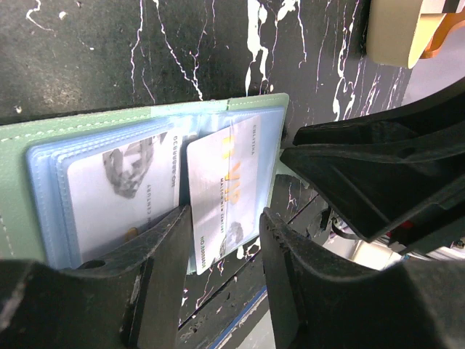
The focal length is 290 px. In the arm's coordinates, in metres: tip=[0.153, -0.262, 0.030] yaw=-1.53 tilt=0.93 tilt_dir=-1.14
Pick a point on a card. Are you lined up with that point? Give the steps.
Card: at (232, 174)
Going straight down, the gripper lands at: (210, 205)
Error right in the picture ≈ 0.020 m
Error up in the picture ≈ 0.010 m
Picture right, in the arm's axes = (cos(yaw), sin(yaw)) = (cos(-1.53), sin(-1.53)) = (0.041, -0.999)
Picture up, in the arm's axes = (-sin(yaw), cos(yaw)) = (0.999, 0.041)
Move = error right × picture right + error up × picture up = 0.020 × (0.041, -0.999) + 0.010 × (0.999, 0.041) = (0.011, -0.020) m
Goal = tip + move = (0.153, -0.262) + (0.011, -0.020) = (0.164, -0.282) m
Distance to move = √(0.011² + (-0.020)²) = 0.023 m
Lined up (within 0.02 m)? 0.023 ≥ 0.02, so no
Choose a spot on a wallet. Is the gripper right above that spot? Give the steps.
Wallet: at (73, 125)
Going straight down, the gripper lands at: (210, 205)
Error right in the picture ≈ -0.054 m
Error up in the picture ≈ 0.061 m
Picture right, in the arm's axes = (cos(yaw), sin(yaw)) = (cos(-1.53), sin(-1.53)) = (0.041, -0.999)
Picture up, in the arm's axes = (-sin(yaw), cos(yaw)) = (0.999, 0.041)
Move = error right × picture right + error up × picture up = -0.054 × (0.041, -0.999) + 0.061 × (0.999, 0.041) = (0.059, 0.056) m
Goal = tip + move = (0.153, -0.262) + (0.059, 0.056) = (0.212, -0.206) m
Distance to move = √(0.059² + 0.056²) = 0.081 m
Lined up (within 0.02 m)? 0.081 ≥ 0.02, so no
